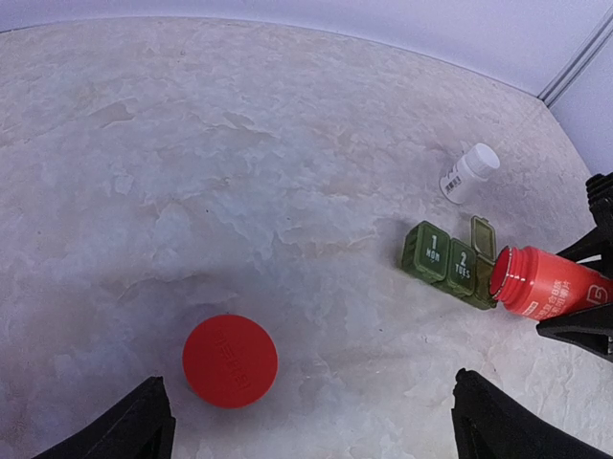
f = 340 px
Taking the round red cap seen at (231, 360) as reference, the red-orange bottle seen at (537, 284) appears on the right side in the photo.
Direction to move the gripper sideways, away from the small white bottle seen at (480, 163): left.
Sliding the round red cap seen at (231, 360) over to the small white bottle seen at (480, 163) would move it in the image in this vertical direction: up.
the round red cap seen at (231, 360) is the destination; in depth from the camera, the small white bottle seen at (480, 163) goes closer
